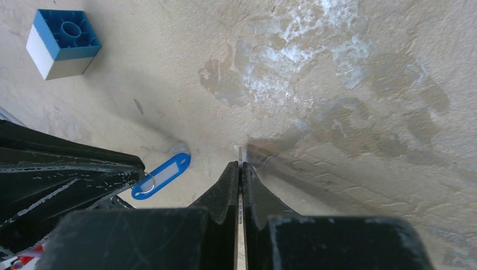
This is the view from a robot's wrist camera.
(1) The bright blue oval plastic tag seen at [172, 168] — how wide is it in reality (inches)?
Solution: Approx. 0.6 inches.
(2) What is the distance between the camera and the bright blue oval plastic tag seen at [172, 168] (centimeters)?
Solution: Approx. 18.8 centimeters.
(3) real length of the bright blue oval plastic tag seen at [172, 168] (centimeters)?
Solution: Approx. 5.1 centimeters.
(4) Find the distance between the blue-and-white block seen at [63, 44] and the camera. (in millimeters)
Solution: Approx. 192 millimeters.
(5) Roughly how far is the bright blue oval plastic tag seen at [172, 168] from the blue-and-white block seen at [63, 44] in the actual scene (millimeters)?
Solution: Approx. 132 millimeters.
